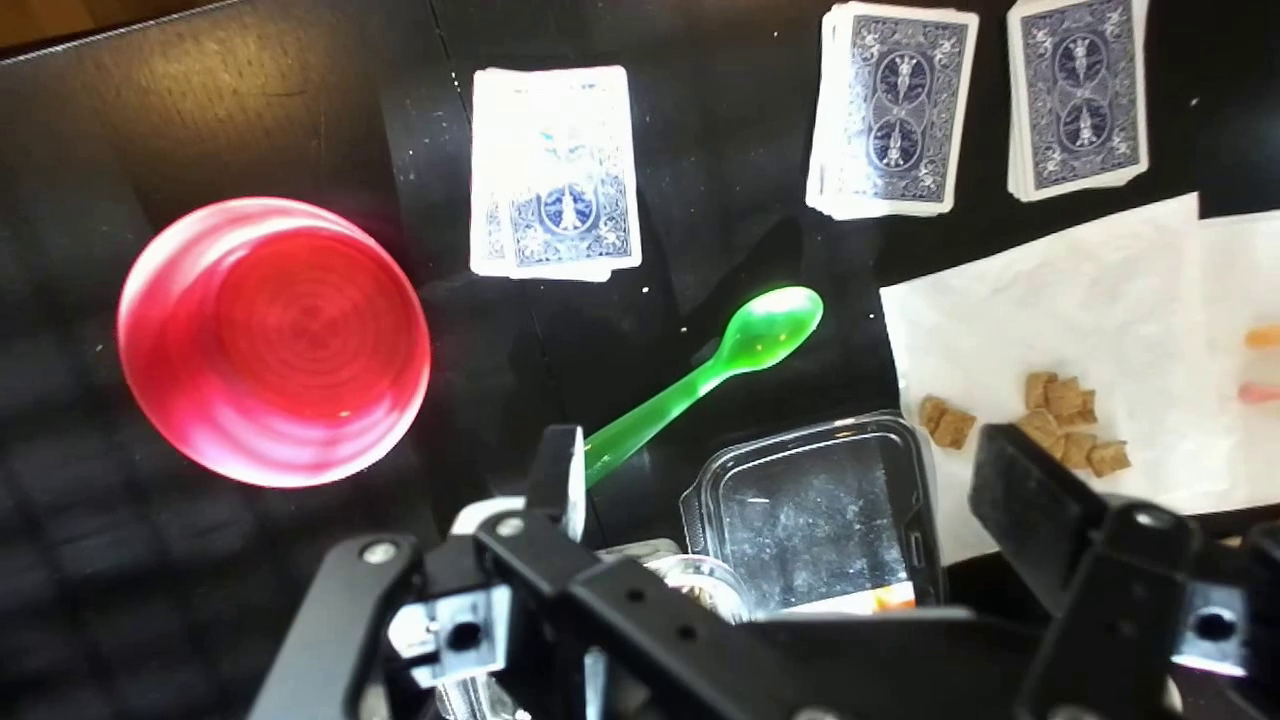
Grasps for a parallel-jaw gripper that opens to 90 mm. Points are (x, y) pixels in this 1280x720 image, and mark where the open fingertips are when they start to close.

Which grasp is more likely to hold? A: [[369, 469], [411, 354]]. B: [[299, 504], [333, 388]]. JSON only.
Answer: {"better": "B", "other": "slips"}

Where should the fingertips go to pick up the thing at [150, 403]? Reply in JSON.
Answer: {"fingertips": [[368, 379], [384, 476]]}

